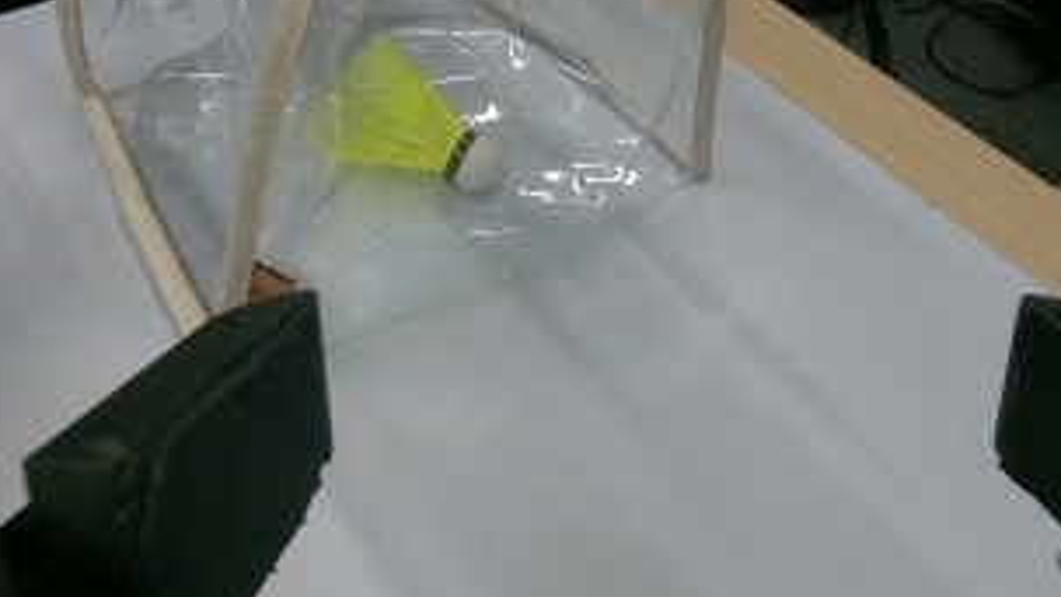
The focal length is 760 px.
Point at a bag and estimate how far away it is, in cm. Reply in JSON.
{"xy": [490, 61], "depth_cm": 42.9}
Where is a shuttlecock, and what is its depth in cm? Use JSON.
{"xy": [385, 127], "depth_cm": 36.5}
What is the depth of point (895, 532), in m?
0.28
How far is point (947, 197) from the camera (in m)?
0.42
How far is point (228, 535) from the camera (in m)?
0.07
